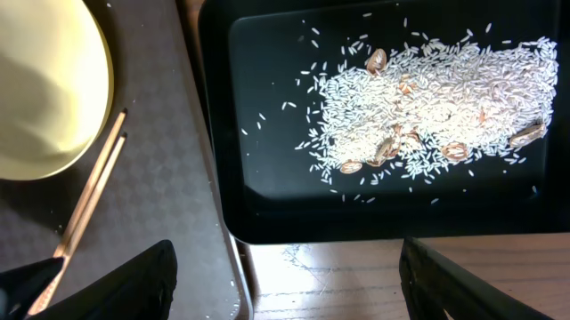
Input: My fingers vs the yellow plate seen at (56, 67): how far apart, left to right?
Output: It's 19.7 centimetres left.
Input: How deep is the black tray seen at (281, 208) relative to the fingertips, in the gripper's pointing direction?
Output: Roughly 14.4 centimetres.
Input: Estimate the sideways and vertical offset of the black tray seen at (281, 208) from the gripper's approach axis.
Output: The gripper should go 0.1 centimetres left and 7.6 centimetres down.
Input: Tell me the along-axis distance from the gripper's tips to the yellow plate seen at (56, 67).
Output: 18.5 centimetres.
